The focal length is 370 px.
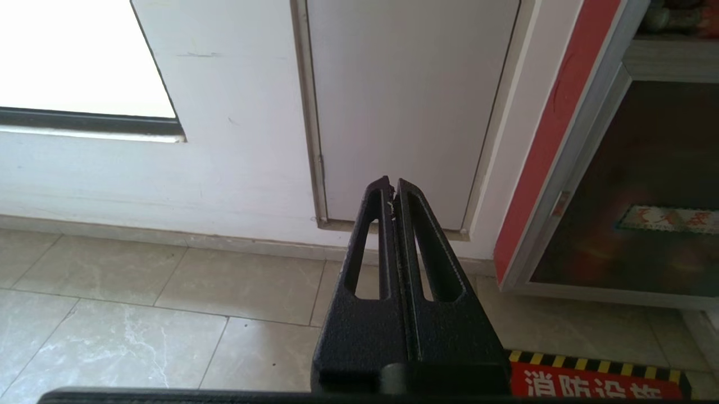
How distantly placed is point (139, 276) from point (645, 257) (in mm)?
1739

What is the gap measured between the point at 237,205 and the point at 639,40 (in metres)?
1.218

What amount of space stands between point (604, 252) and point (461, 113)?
0.565 m

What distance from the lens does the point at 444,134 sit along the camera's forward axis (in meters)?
1.077

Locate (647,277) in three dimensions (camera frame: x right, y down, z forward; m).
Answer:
(0.848, 0.216, 1.077)

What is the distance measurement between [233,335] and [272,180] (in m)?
0.555

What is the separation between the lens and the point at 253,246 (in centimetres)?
148.5

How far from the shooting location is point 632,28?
2.116 ft

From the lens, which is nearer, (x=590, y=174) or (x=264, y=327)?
(x=590, y=174)

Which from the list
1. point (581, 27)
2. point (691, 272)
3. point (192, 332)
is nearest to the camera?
point (581, 27)

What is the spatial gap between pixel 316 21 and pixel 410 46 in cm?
24.1

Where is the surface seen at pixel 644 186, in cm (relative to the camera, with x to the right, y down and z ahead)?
(67.0, -4.4, 86.2)

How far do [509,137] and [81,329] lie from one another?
5.153 feet

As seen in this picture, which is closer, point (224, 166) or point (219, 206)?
point (224, 166)

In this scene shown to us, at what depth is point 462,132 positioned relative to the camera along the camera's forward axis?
3.499 feet

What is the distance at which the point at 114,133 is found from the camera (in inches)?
47.76

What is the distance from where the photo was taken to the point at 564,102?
832 mm

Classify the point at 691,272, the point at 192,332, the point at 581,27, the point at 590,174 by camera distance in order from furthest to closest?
1. the point at 192,332
2. the point at 691,272
3. the point at 590,174
4. the point at 581,27

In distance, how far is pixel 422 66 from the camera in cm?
94.9

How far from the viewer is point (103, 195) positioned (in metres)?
1.413

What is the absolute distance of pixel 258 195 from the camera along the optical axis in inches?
51.14

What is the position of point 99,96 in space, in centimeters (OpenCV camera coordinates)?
(-85.8, -35.3, 118.6)
